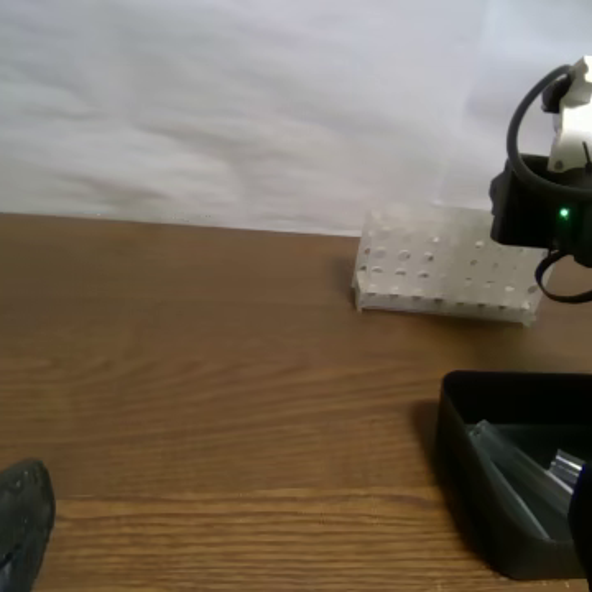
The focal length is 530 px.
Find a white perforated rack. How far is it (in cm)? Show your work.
Position in the image: (434, 268)
Endpoints: (445, 314), (454, 207)
Size in the image = sqrt((454 - 445)**2 + (314 - 207)**2) = 107 px
Actual size ~ 10.1 cm
Distance from the camera = focal length * actual size / size in the image = 530 * 10.1 / 107 = 50.0 cm
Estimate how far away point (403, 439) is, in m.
0.37
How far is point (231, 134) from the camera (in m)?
0.58
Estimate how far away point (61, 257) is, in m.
0.52
